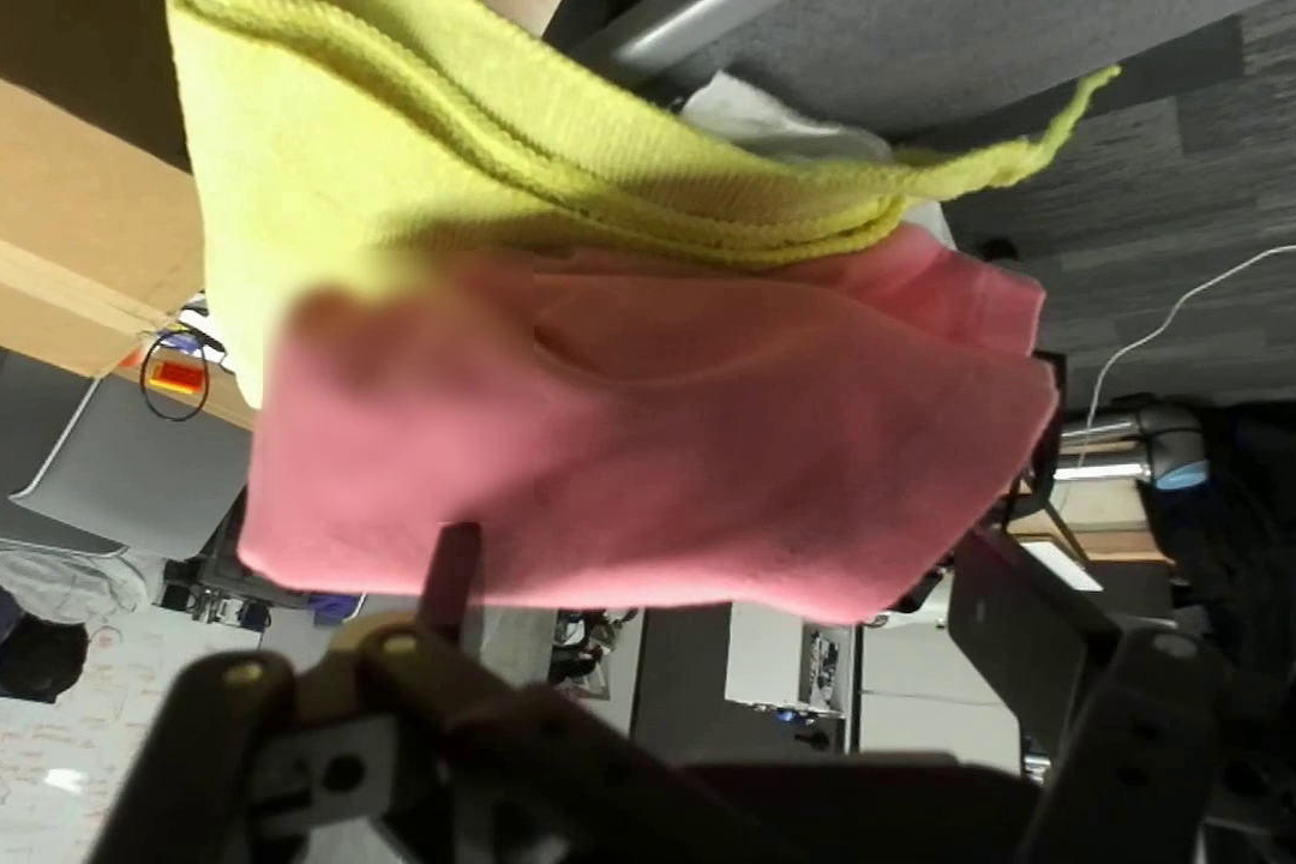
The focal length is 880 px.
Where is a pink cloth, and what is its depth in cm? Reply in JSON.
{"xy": [708, 436], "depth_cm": 14.9}
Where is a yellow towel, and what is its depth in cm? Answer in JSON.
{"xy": [403, 136], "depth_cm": 18.0}
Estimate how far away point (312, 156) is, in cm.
19.6
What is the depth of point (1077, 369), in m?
2.222
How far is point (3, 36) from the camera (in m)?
0.332
